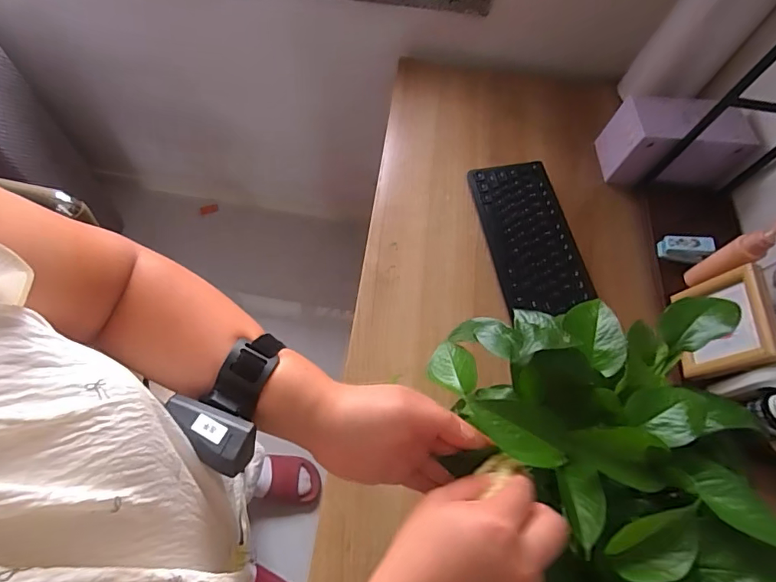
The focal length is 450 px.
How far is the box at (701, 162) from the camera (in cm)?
76.4
